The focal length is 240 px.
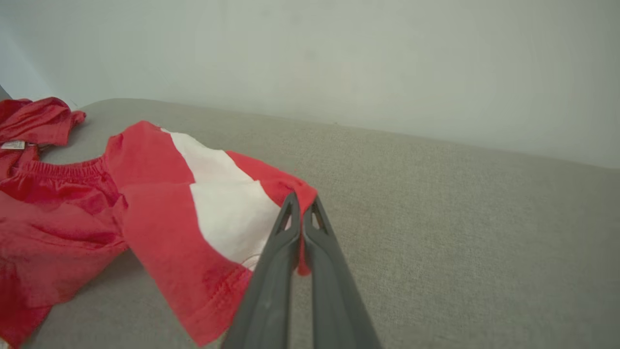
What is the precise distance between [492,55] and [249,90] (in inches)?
18.82

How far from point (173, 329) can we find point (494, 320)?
0.805 ft

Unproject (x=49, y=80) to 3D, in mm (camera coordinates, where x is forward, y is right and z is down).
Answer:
(824, -969, -416)

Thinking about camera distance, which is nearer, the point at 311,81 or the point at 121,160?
the point at 121,160

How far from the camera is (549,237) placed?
220 millimetres

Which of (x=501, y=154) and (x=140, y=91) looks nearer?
(x=501, y=154)

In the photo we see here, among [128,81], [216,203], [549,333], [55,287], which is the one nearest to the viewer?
[216,203]

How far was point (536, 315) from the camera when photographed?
0.570 ft

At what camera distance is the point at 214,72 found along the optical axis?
56.4cm

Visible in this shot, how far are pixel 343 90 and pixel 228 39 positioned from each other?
26.5 centimetres

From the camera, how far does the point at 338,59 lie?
451 millimetres

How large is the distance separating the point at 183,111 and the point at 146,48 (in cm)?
32.0

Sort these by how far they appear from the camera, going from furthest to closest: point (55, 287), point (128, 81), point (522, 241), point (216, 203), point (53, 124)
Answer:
1. point (128, 81)
2. point (53, 124)
3. point (522, 241)
4. point (55, 287)
5. point (216, 203)

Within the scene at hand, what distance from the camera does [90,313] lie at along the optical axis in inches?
7.57

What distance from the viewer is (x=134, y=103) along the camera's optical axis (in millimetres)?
486

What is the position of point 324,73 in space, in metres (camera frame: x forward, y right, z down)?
(0.477, 0.029, -0.240)

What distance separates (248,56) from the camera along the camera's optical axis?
1.666 ft

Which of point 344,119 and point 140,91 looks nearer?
point 344,119

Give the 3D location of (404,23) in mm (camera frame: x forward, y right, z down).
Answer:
(380, 153, -275)

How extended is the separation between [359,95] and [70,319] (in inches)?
20.52

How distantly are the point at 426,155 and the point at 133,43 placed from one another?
741 mm

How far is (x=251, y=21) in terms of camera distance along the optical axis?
45.7 cm

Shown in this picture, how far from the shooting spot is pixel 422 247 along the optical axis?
8.45 inches
